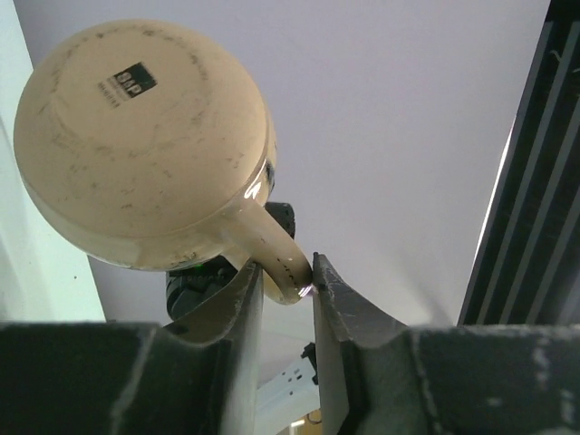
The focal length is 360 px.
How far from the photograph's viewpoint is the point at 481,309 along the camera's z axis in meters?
2.765

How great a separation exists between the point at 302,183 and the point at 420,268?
449 millimetres

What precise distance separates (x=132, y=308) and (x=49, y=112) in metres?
0.685

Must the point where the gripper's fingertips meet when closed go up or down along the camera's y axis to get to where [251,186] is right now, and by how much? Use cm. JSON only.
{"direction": "up", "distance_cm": 3.0}

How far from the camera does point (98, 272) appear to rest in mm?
649

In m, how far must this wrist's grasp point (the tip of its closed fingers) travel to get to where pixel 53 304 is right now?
0.385

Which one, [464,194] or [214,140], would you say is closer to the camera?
[214,140]

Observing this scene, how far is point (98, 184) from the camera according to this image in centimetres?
10.9

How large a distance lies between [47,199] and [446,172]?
843 mm

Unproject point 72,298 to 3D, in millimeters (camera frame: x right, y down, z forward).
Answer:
(-299, 106, 476)

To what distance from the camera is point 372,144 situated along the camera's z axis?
0.723 meters

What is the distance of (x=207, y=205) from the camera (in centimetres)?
11.6

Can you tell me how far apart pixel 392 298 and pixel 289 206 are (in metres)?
0.700

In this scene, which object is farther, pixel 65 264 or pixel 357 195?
pixel 357 195

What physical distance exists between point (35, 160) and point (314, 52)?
577mm

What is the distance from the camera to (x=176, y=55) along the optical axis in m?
0.122

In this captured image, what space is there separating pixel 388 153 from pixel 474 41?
27.0 cm

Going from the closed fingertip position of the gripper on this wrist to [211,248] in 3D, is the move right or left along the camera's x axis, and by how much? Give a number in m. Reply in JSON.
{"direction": "left", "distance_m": 0.028}

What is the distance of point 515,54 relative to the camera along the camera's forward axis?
739mm

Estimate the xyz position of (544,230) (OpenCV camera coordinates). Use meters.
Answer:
(1.500, 0.062, 2.095)

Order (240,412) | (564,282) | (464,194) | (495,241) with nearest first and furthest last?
(240,412) < (464,194) < (564,282) < (495,241)

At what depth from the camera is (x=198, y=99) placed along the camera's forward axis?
0.392 feet

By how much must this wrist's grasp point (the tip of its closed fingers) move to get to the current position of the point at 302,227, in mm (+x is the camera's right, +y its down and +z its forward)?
(21, -1, 613)

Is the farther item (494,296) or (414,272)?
(494,296)

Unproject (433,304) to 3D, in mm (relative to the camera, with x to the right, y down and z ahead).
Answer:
(413, 246, 1037)

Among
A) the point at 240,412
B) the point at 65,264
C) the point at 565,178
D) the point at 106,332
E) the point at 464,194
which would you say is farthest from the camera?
the point at 565,178

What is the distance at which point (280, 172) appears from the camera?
684 mm
